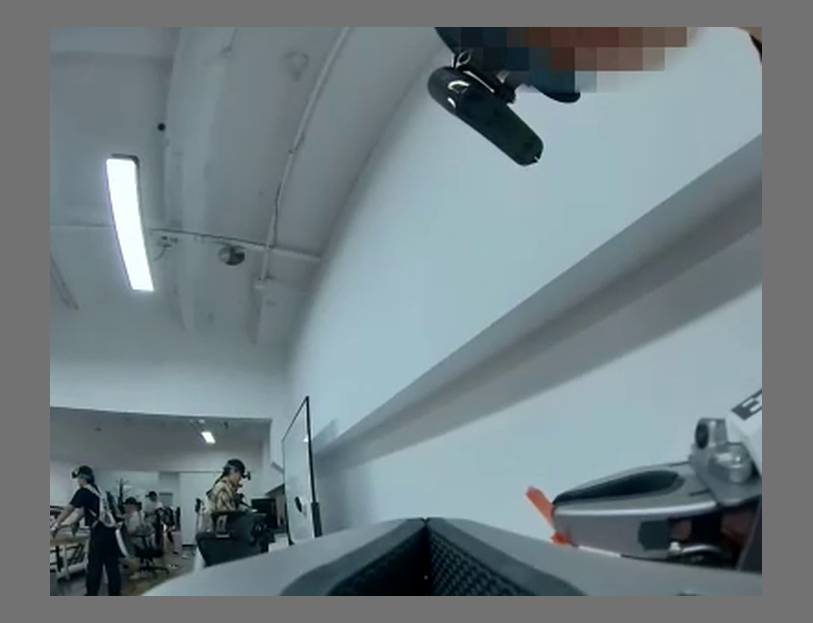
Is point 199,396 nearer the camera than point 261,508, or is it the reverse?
point 199,396

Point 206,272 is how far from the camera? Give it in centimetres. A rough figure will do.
243 cm

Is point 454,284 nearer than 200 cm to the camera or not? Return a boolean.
true

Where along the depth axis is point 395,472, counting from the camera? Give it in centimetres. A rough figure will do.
112 cm

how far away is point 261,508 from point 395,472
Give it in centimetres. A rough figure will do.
374 cm

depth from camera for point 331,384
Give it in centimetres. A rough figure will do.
159 cm

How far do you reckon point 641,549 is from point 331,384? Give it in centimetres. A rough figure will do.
164 cm

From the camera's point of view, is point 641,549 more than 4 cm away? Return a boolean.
true

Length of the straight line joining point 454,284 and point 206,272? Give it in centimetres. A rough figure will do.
266 cm

